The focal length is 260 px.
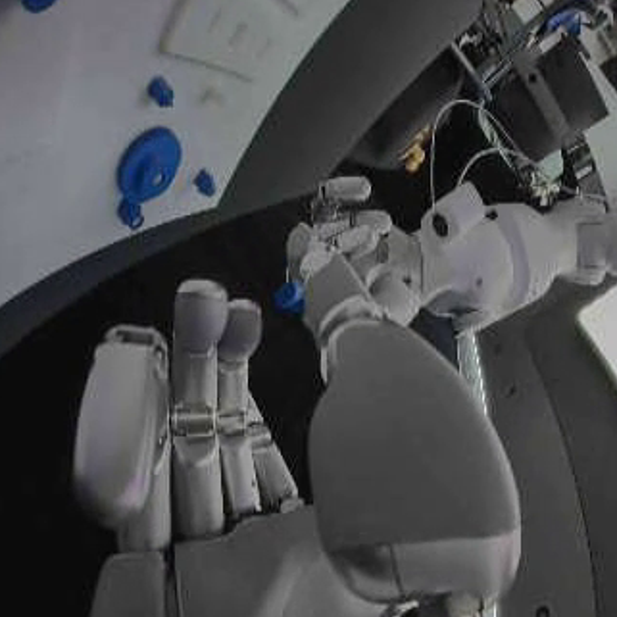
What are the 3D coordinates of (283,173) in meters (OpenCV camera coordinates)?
(-0.049, -0.218, 0.505)

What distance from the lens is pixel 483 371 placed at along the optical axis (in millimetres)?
2125

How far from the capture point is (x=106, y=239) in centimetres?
21.4

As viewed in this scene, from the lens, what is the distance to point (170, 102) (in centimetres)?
15.6

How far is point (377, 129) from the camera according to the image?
49.68 inches

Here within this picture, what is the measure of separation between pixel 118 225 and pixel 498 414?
2.479 metres

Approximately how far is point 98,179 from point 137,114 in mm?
52

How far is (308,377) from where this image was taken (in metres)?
1.020

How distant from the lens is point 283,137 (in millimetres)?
392

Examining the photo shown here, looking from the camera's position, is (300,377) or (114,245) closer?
(114,245)

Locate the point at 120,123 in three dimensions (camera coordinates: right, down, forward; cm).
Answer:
(-13.6, -11.5, 14.9)

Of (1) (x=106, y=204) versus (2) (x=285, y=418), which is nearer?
(1) (x=106, y=204)

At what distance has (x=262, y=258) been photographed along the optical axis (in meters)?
1.090

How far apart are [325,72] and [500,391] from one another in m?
2.369

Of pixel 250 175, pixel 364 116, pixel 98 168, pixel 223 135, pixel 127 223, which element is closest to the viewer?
pixel 98 168

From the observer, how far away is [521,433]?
1487mm

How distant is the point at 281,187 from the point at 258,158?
0.556 feet

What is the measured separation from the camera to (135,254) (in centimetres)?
29.1

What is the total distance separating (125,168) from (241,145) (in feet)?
0.570

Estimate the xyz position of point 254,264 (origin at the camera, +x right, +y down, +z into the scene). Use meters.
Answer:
(-0.218, -0.147, 1.052)

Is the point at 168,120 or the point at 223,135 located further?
the point at 223,135

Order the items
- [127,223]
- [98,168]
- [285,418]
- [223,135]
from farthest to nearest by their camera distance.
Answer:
[285,418] > [223,135] > [127,223] > [98,168]

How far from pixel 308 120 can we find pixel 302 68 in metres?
0.124
